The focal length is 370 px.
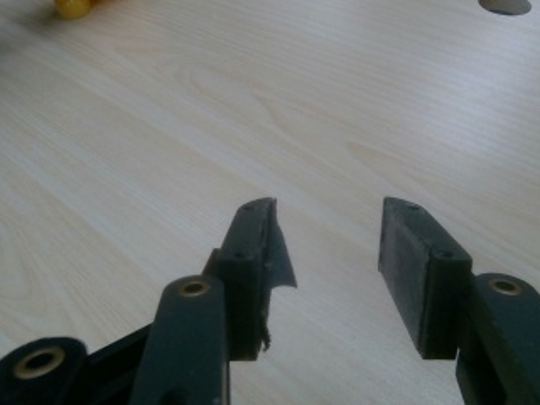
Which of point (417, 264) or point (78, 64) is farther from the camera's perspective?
point (78, 64)

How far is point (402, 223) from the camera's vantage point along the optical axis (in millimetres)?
87

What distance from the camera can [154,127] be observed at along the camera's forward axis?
276mm

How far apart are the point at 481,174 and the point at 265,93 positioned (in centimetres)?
16.7

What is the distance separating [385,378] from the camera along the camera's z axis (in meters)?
0.16

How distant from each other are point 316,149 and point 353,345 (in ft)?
0.43

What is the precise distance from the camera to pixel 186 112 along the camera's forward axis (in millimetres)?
284

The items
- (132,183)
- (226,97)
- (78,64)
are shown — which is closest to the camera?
(132,183)

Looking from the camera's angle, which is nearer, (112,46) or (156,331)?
(156,331)

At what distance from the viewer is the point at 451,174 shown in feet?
0.74

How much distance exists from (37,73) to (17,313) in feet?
0.75

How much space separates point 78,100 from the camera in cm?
30.3

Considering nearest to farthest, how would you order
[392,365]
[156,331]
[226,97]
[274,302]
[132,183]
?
[156,331]
[392,365]
[274,302]
[132,183]
[226,97]

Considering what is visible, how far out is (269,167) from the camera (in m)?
0.24

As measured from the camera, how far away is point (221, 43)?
340 millimetres

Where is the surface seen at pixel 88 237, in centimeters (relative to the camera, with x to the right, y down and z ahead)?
(-10.5, 2.0, 22.2)

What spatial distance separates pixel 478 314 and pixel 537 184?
0.660ft

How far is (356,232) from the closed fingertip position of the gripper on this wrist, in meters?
0.10

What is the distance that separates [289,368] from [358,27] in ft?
1.00

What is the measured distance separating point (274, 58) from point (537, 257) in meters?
0.25

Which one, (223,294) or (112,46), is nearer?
(223,294)

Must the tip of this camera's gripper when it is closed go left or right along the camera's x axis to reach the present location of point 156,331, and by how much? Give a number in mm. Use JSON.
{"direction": "left", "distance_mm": 34}

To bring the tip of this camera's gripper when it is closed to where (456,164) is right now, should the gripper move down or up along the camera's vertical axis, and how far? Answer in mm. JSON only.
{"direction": "up", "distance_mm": 31}

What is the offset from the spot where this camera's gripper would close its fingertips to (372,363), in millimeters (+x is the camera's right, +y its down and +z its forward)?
(30, 67, 53)

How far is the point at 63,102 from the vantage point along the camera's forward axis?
304 mm

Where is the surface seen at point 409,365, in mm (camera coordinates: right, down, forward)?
(64, 74, 162)

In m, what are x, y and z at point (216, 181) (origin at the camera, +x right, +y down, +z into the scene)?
(-0.034, -0.014, 0.240)
